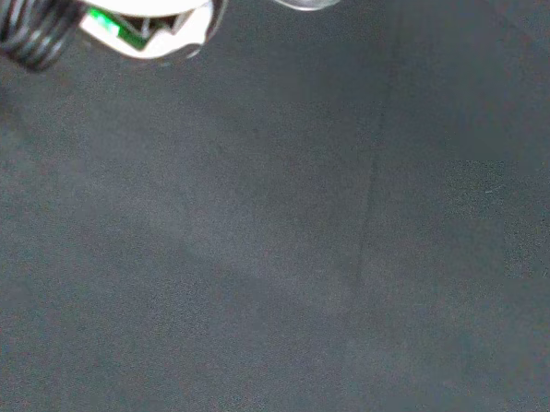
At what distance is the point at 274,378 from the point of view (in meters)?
0.313

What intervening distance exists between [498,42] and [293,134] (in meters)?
0.316

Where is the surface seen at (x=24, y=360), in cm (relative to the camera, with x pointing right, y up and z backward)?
(-11.1, -6.9, -25.1)

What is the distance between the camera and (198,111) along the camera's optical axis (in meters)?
0.351

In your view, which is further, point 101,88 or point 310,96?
point 310,96

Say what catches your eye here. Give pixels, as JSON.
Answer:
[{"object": "coiled black cable", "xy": [32, 30]}]

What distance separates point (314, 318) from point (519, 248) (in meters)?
0.227

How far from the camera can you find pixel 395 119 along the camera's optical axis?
1.482 ft

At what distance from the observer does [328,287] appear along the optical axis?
0.356m

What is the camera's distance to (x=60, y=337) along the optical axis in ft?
0.860

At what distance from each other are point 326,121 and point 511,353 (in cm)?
22.1

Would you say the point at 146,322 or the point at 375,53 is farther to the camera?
the point at 375,53

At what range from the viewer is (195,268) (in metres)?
0.311

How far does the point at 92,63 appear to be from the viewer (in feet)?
1.060

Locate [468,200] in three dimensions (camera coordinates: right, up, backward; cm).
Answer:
(15.8, 0.5, -46.4)

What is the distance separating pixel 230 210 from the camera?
1.106 ft

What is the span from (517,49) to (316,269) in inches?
15.49

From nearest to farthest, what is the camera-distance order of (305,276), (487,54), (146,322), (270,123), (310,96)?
1. (146,322)
2. (305,276)
3. (270,123)
4. (310,96)
5. (487,54)
